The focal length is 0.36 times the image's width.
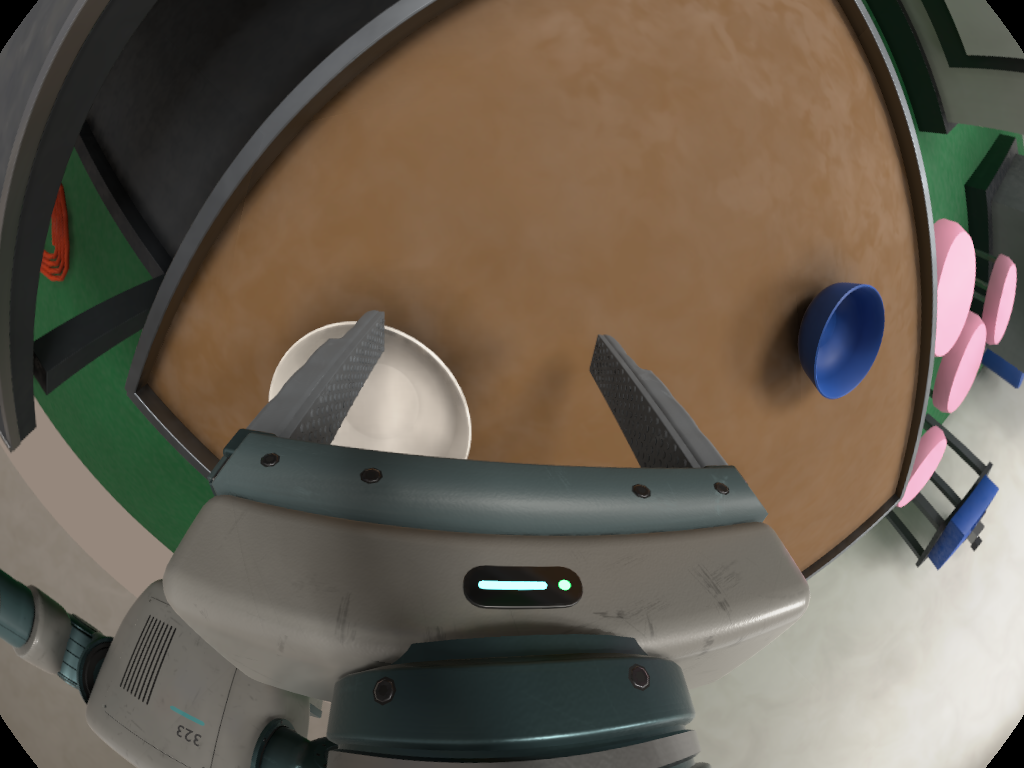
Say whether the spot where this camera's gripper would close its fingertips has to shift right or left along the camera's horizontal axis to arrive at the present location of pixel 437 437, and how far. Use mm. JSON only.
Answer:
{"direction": "left", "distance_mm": 43}

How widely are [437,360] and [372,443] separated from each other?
10.8 centimetres

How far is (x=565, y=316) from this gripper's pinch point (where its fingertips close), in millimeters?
69

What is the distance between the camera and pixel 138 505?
143.2 centimetres

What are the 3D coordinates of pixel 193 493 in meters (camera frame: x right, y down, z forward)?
(-1.678, 0.577, 1.362)

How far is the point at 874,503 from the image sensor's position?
0.46 meters

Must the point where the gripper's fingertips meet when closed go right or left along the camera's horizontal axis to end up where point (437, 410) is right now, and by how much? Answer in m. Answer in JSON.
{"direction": "left", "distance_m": 0.041}

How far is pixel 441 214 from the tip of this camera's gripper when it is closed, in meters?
0.09

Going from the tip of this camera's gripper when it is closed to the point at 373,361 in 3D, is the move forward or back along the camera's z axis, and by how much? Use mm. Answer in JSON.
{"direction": "back", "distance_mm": 27}

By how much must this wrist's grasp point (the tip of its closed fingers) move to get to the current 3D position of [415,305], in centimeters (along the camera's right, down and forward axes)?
(-5.3, -2.9, 3.2)

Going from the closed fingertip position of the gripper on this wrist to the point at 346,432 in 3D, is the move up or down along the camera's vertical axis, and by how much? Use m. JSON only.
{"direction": "down", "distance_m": 0.062}

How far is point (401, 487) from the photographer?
68 mm

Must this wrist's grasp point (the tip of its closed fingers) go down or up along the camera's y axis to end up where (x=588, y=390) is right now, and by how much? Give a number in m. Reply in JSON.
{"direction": "down", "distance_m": 0.029}

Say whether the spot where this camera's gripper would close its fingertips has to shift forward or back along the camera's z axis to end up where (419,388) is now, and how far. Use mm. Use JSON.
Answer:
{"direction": "forward", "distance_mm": 52}

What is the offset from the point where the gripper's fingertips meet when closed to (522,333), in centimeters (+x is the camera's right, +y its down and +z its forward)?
(1.9, -1.1, 4.7)

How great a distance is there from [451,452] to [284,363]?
128 mm

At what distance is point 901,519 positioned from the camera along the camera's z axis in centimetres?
158.4

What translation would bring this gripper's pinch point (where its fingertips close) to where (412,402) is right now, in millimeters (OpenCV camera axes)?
(-61, 38, 57)

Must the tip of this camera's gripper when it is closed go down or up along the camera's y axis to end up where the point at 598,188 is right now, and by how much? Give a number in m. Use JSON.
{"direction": "up", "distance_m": 0.101}

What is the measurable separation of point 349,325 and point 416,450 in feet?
0.38
